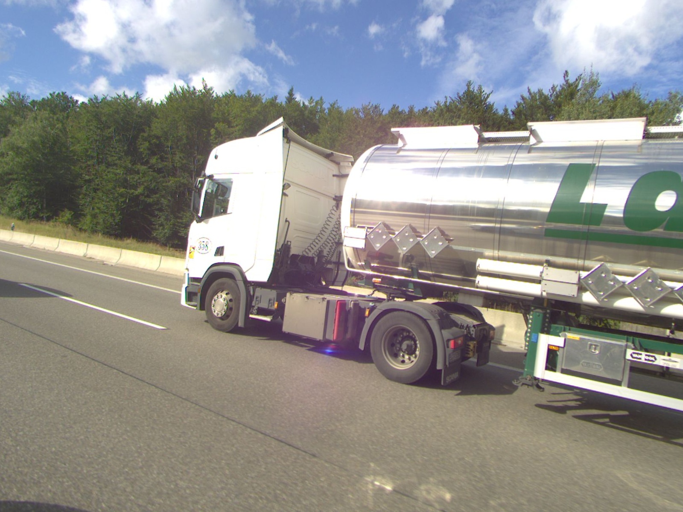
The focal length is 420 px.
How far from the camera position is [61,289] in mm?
10792

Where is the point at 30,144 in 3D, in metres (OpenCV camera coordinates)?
(-46.18, -15.91, 65.01)

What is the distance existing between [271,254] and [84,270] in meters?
13.2

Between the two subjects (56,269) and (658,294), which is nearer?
(658,294)

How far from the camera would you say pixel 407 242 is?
6003 mm

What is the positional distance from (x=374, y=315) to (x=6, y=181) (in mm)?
87398

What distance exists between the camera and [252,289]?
7.59 m

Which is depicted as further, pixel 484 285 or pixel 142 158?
pixel 142 158

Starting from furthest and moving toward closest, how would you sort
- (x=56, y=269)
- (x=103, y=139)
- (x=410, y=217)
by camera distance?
(x=103, y=139) → (x=56, y=269) → (x=410, y=217)

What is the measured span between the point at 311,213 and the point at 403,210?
164 centimetres

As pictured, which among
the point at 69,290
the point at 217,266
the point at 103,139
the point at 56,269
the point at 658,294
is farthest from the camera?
the point at 103,139

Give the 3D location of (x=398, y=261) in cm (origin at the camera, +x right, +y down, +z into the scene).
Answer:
(88, 8, 641)

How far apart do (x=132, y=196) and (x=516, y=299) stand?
6352 centimetres

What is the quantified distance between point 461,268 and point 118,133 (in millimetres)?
67606

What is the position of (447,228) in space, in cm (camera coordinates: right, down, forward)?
(149, -37, 586)

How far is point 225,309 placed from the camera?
8051 millimetres

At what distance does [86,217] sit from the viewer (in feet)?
228

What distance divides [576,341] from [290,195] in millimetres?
4779

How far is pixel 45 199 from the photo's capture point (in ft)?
224

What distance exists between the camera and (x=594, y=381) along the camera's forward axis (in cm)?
619

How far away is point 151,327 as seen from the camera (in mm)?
7395

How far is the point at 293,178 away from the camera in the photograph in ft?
23.9
